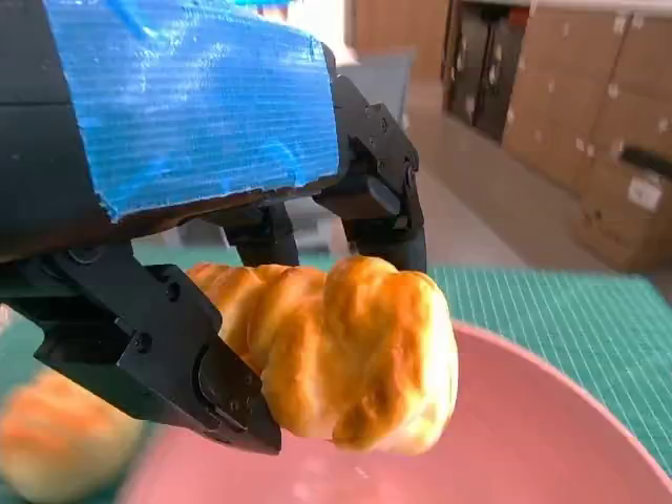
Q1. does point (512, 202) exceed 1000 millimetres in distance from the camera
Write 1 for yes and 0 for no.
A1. 1

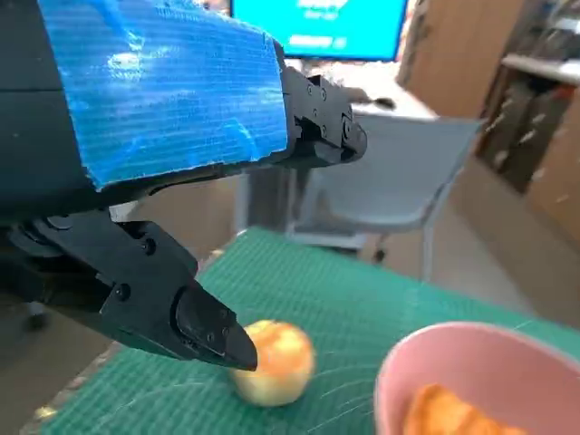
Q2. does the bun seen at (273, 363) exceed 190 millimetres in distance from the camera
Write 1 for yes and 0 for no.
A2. 1

